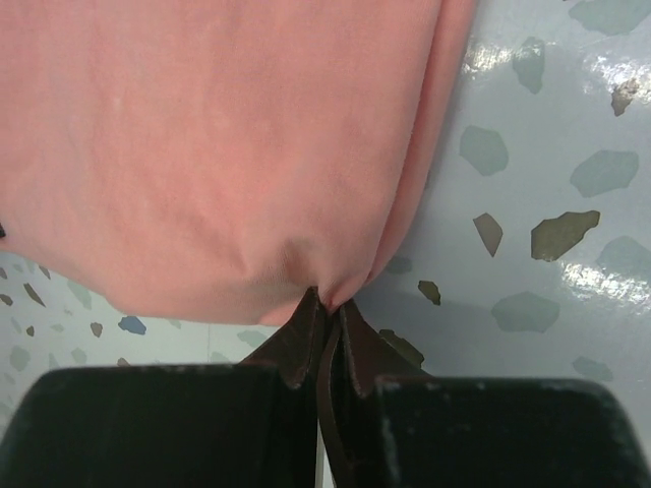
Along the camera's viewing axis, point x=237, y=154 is 141 millimetres out.
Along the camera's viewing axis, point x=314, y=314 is 114 millimetres out.
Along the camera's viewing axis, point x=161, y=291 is 159 millimetres out.
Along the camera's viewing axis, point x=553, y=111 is 108 millimetres out.
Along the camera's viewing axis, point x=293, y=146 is 131 millimetres out.
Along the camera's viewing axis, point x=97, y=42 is 152 millimetres out.
